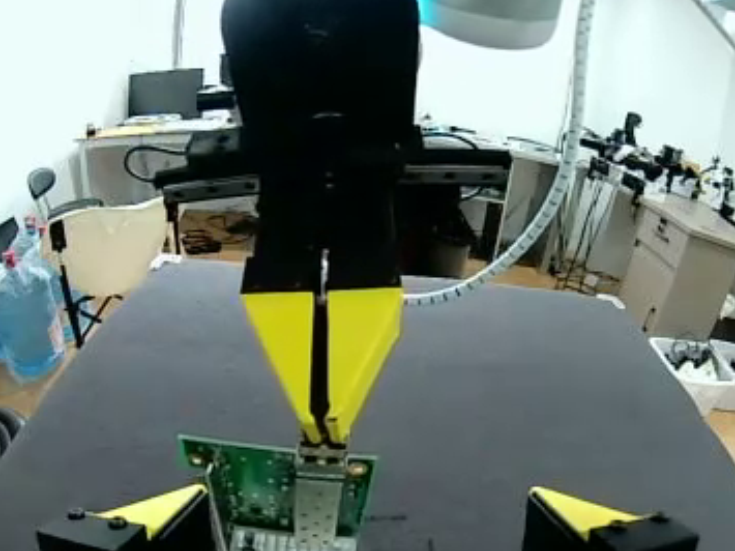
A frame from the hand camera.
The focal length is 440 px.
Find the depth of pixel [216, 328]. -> 444 millimeters
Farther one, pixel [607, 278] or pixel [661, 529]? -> pixel [607, 278]
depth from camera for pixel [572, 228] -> 2475 millimeters
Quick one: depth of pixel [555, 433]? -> 343 millimeters
